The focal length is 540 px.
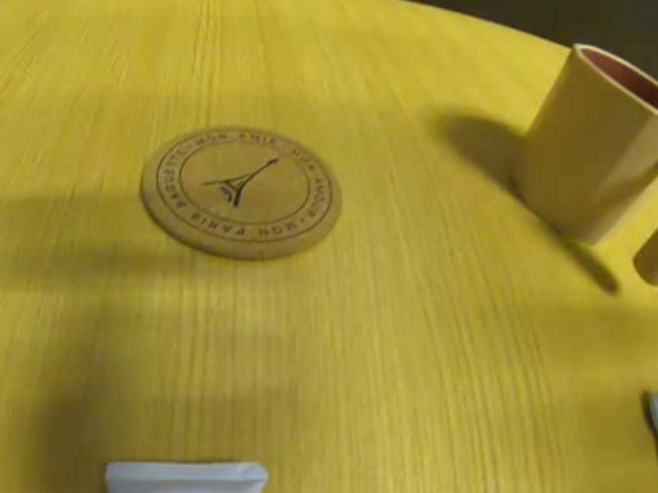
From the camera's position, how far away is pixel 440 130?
328 mm

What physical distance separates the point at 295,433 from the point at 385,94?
0.852ft

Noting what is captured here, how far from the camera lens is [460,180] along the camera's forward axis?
0.295 meters

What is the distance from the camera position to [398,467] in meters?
0.170

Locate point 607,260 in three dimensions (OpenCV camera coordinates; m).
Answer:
(0.168, -0.001, 0.291)

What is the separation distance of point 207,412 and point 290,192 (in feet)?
0.407

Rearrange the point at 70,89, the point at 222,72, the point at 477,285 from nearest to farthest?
the point at 477,285 < the point at 70,89 < the point at 222,72

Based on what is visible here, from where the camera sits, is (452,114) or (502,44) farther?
(502,44)

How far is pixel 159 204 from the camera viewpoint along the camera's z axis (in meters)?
0.223

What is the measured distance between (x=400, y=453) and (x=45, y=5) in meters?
0.446

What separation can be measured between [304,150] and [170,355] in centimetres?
14.4

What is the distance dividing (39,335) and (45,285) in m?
0.025

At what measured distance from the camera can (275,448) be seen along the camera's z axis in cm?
16.3

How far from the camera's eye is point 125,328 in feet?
0.587

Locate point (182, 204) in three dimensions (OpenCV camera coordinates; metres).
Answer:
(-0.062, -0.022, 0.226)

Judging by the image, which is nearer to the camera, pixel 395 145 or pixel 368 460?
pixel 368 460

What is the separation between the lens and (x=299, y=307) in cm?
20.5

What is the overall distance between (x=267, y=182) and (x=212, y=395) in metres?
0.120

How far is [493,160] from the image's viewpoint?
32.1 centimetres

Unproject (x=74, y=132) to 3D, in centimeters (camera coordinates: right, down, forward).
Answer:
(-12.5, -7.3, 25.0)

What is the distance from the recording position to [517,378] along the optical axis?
0.213 meters

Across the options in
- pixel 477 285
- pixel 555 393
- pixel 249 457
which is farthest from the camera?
pixel 477 285

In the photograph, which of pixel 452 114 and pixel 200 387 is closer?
pixel 200 387
